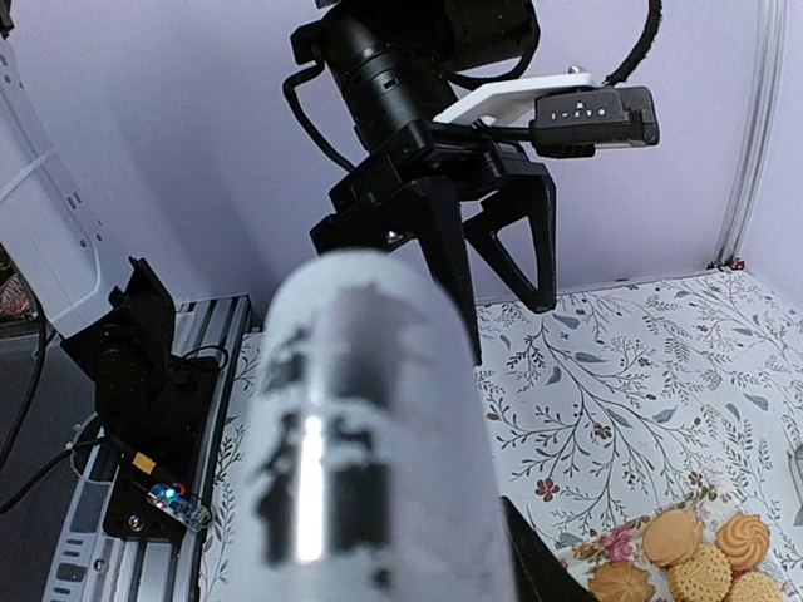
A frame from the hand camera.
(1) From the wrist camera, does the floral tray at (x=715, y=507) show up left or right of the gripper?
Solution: Right.
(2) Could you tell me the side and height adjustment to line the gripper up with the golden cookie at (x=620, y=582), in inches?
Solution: Right: 5.1 inches; down: 6.0 inches.
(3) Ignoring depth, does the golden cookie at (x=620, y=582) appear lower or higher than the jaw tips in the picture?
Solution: Lower.
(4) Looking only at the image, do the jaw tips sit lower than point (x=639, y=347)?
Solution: Yes.
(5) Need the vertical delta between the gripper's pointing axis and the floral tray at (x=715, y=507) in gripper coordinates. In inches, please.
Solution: Down: 5.9 inches.
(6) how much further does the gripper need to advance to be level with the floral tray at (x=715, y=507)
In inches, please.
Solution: 3.2 inches.
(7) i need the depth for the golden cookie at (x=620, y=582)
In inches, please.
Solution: 7.7 inches.
